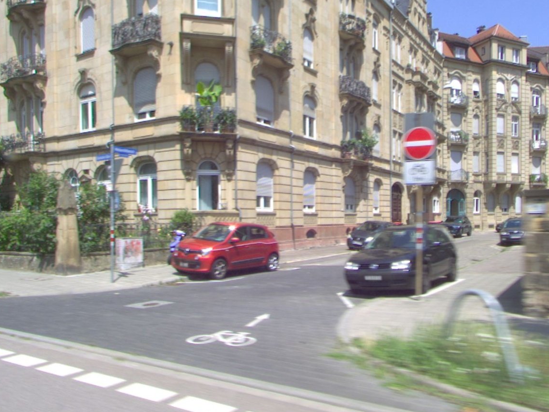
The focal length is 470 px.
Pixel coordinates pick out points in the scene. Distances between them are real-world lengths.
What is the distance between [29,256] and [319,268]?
9248 mm

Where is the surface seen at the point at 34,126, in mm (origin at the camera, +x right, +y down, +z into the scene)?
(-12607, -4018, 25885)

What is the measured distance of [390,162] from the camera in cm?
3423

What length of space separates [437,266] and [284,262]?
809 cm

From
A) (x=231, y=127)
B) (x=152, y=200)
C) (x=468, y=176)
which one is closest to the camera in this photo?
(x=231, y=127)

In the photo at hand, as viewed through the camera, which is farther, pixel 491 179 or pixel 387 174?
pixel 491 179

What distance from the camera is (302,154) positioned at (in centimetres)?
2408

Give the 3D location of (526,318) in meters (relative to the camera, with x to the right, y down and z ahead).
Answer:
(3.78, 1.62, 6.79)

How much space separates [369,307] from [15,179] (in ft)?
79.5

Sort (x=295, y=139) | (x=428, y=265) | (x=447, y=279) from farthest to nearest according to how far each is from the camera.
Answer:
(x=295, y=139)
(x=447, y=279)
(x=428, y=265)

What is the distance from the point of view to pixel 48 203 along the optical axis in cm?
1429

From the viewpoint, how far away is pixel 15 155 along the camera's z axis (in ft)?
82.4

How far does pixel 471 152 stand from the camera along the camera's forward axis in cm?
4745

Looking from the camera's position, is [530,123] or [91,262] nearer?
[91,262]

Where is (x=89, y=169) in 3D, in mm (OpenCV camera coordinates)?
(-8799, -1657, 23194)

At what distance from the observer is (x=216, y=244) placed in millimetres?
13587

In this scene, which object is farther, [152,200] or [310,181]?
[310,181]

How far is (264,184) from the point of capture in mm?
21743

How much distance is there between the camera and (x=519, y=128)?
48.7 meters

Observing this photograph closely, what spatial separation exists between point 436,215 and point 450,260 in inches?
1372

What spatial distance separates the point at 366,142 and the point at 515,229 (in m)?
9.86

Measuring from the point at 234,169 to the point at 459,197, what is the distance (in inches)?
1344

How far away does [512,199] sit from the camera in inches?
1951
